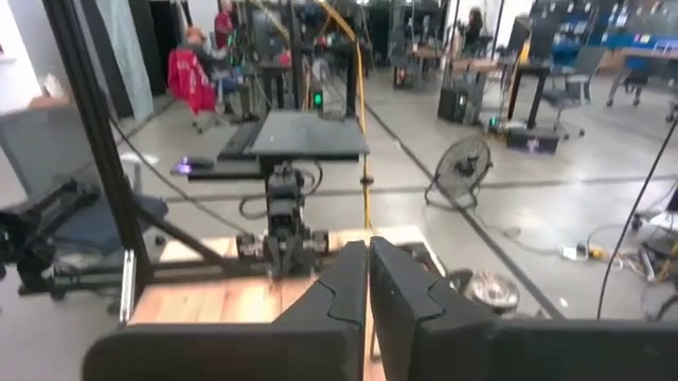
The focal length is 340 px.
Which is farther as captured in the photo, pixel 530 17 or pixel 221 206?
pixel 530 17

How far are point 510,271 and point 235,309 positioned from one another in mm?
1916

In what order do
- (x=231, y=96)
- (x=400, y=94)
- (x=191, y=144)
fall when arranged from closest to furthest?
1. (x=191, y=144)
2. (x=231, y=96)
3. (x=400, y=94)

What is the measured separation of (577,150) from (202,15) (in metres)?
5.011

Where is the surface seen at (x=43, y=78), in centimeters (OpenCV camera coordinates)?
(-348.6, -136.8, 407.3)

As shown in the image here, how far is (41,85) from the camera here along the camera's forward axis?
13.280ft

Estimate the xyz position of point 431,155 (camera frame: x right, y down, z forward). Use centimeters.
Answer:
(106.0, -42.2, 380.5)

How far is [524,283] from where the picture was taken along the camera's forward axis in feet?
6.712

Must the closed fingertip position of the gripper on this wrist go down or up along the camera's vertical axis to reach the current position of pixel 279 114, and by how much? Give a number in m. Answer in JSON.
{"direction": "up", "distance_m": 0.411}

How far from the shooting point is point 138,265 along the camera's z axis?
816 millimetres

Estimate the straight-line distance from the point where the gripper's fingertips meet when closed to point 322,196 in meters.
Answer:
2.924

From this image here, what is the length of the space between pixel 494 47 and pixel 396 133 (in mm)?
1803

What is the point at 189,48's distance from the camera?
3975mm

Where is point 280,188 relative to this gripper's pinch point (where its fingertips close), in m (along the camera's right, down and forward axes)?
(-0.131, -0.028, 0.636)

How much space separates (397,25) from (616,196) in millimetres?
3717

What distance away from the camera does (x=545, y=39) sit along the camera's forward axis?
3.868 metres

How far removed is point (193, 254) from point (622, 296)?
233.0 centimetres

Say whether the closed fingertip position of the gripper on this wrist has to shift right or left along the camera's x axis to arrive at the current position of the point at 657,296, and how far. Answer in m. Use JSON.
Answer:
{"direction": "right", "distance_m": 1.834}

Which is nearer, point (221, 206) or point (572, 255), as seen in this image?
point (572, 255)

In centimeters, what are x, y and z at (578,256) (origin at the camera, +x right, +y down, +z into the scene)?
(159.9, 41.8, 224.1)

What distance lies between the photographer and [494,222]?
2.620 m

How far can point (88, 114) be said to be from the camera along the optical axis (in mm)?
642

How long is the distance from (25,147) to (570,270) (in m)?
3.083

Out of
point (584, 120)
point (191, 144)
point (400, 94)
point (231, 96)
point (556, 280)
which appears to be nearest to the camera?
point (556, 280)

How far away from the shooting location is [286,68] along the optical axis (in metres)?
3.361

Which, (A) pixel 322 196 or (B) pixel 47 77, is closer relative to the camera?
(A) pixel 322 196

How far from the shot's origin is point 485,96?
16.940 feet
